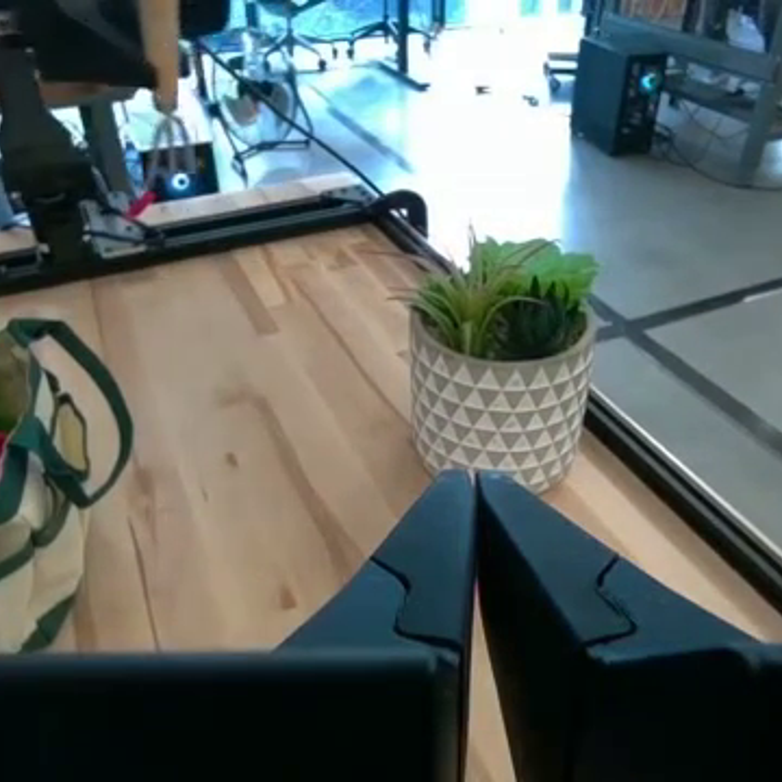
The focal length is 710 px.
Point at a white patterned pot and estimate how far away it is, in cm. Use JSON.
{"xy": [496, 409], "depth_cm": 46.7}
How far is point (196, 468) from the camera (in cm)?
55.0
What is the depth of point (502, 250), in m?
0.484
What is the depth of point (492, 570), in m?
0.092
